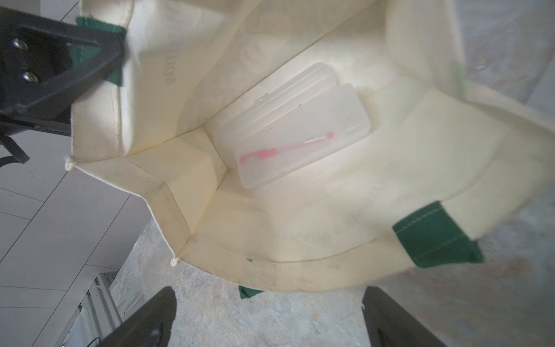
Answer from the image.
Operator: What is the fingertip distance to the pencil case seen at (x=291, y=126) (cm)? Roughly is fine. Just the number.
Robot: 23
